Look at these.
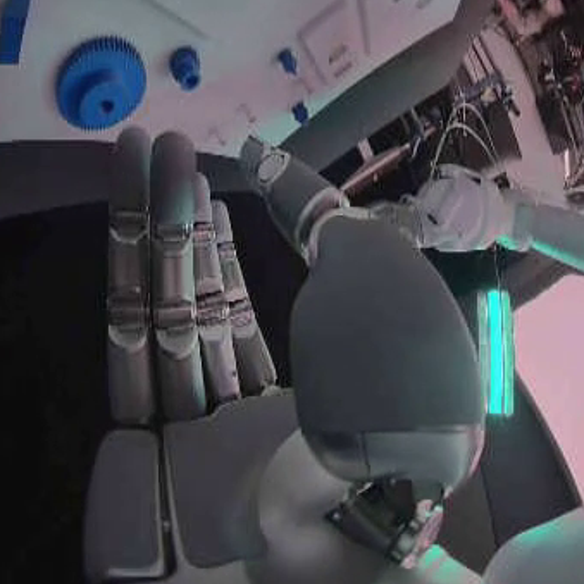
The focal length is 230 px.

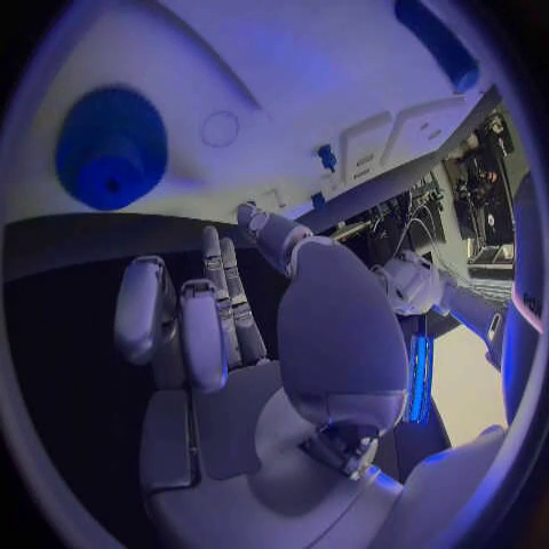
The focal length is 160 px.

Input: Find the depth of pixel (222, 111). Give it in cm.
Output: 6.3
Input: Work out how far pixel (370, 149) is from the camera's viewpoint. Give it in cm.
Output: 13.0
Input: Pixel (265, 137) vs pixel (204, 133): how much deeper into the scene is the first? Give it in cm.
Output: 2.3
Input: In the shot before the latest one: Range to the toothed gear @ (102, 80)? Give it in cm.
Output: 8.2
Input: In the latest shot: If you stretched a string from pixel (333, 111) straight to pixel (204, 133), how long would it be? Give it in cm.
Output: 9.1
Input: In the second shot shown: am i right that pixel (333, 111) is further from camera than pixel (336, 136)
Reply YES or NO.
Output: NO
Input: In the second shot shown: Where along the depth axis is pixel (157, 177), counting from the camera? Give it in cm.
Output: 6.4
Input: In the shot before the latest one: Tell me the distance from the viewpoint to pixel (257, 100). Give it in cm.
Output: 22.5
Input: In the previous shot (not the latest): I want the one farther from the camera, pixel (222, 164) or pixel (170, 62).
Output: pixel (222, 164)
